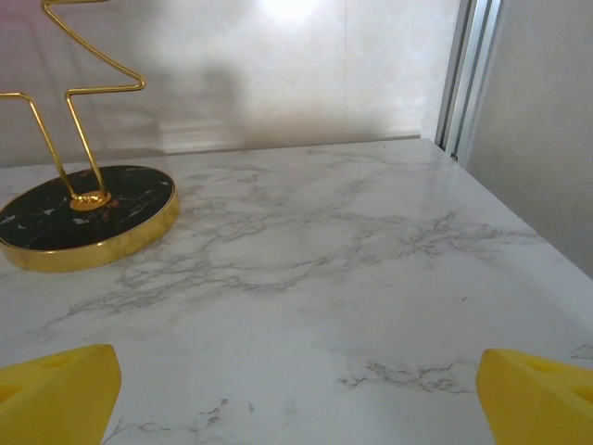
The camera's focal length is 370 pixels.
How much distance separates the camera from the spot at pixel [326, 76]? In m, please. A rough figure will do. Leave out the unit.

0.46

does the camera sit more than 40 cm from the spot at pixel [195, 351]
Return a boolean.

false

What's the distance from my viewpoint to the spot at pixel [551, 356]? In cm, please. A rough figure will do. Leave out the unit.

22

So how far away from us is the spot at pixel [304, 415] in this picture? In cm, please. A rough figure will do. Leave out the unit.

19

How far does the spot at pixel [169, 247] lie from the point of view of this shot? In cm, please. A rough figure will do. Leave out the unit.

31

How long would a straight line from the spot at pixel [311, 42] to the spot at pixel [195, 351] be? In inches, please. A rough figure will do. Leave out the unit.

15

